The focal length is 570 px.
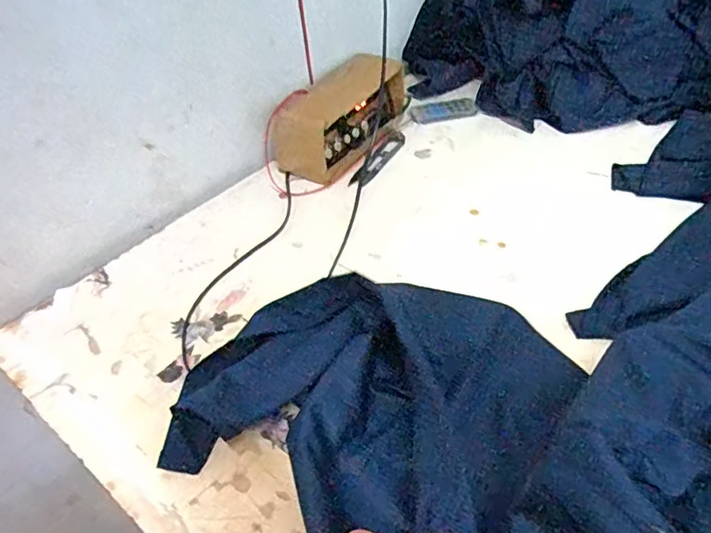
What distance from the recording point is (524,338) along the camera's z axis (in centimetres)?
43.7

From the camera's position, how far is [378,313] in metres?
0.454

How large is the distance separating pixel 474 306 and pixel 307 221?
0.733 ft

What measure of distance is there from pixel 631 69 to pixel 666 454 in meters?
0.531

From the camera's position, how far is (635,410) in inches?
14.46

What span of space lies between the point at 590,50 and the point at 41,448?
80.1 cm

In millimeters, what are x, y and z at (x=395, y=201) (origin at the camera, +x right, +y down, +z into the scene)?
(44, -72, 626)

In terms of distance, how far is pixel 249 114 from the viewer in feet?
2.187

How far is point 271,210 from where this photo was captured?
623mm

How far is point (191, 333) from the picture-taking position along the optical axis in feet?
1.674

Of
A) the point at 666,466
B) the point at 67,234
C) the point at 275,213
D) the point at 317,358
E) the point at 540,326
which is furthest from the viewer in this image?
the point at 275,213

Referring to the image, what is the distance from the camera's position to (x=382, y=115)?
710 millimetres

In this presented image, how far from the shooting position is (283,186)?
0.656 m

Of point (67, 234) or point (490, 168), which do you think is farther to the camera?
point (490, 168)

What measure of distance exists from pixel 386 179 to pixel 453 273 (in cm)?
16.7

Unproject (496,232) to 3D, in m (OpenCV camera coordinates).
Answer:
(0.143, -0.035, 0.582)

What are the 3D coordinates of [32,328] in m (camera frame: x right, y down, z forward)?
(-0.297, 0.057, 0.524)

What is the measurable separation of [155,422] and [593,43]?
662 mm

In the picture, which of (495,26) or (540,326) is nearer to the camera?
(540,326)

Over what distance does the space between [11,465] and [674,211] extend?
0.747 m

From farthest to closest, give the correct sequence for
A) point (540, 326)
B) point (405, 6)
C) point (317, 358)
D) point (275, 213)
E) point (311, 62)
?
point (405, 6)
point (311, 62)
point (275, 213)
point (540, 326)
point (317, 358)

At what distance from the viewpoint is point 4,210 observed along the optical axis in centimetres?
50.5

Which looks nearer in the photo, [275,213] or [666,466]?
[666,466]
